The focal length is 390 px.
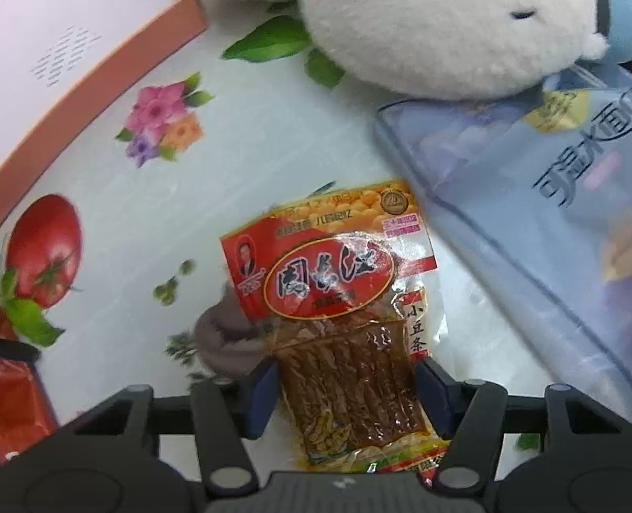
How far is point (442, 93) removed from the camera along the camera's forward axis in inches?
5.41

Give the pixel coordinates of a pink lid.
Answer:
[26,54]

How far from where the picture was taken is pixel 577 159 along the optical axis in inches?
5.01

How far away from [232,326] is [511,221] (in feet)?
0.397

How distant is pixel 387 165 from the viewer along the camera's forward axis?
0.159 m

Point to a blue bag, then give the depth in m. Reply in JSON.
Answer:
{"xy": [601, 242], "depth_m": 0.132}

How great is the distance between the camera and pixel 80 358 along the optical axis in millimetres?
159

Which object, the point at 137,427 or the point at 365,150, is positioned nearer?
the point at 137,427

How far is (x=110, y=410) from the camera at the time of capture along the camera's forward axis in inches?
2.76

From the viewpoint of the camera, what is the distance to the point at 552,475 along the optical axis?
1.88 inches

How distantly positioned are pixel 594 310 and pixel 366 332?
0.352 ft

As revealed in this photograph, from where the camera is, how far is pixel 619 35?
0.100 metres

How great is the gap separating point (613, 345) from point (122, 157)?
0.815 ft

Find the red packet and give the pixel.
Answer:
(9, 389)

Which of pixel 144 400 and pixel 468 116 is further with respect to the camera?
pixel 468 116

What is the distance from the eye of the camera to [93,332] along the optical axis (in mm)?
161

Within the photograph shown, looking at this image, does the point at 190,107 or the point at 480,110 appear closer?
the point at 480,110

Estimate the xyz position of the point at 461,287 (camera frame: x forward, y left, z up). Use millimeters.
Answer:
(146, -57, -12)

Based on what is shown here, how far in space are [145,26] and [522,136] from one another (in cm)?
18.2

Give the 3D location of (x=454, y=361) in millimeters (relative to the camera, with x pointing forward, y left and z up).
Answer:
(143, -55, -41)
